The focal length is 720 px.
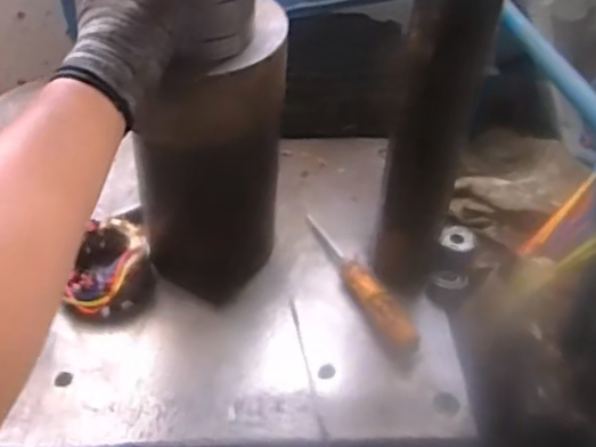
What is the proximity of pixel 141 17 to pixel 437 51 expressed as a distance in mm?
221

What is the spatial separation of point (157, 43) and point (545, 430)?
53.7 cm

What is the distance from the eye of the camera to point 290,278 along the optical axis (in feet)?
2.34

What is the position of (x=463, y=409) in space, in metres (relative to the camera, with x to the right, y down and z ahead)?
(0.138, 0.154, 0.628)

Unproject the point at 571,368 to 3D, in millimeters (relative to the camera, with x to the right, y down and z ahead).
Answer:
(260, 137, 717)

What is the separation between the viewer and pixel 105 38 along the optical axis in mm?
445

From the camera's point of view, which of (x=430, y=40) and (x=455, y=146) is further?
(x=455, y=146)

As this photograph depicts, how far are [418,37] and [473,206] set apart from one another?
0.37 m

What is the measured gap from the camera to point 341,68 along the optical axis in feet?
3.10

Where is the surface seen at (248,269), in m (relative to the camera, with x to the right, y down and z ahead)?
(-0.048, 0.043, 0.703)

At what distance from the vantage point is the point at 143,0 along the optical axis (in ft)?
1.44

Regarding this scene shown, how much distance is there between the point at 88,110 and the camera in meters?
0.41

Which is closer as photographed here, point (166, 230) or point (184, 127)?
point (184, 127)

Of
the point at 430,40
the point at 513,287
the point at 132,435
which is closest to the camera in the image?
the point at 430,40

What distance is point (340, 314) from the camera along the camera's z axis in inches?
27.10

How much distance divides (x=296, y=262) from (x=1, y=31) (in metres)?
0.67

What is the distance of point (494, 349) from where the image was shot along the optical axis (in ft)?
2.47

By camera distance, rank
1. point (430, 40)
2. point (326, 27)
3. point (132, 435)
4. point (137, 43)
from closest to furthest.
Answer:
point (137, 43)
point (430, 40)
point (132, 435)
point (326, 27)

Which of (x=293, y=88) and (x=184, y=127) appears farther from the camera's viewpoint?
(x=293, y=88)

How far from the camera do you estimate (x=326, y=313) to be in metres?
0.69

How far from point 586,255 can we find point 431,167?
0.19 m

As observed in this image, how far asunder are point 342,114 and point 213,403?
47.2 cm

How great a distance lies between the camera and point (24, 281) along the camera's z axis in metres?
0.34
